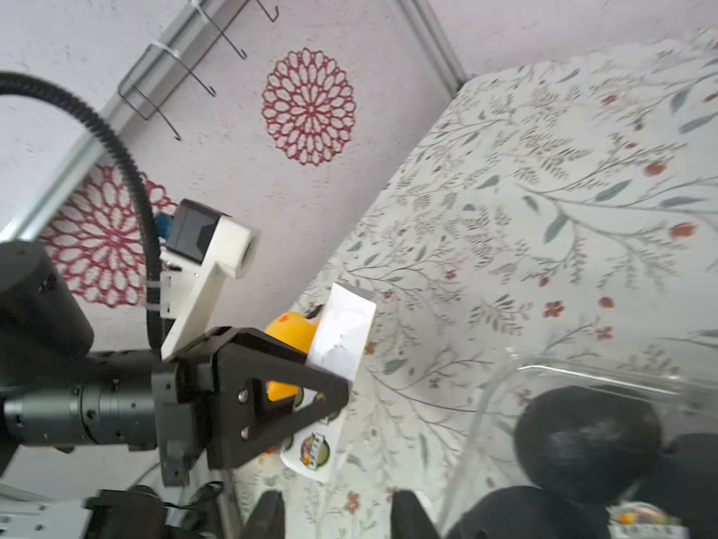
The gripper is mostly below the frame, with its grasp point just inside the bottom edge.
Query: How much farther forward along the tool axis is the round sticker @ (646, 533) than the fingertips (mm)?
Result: 38 mm.
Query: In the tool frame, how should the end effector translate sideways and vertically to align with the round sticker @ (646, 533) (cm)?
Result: 12.6 cm right, 6.3 cm down.
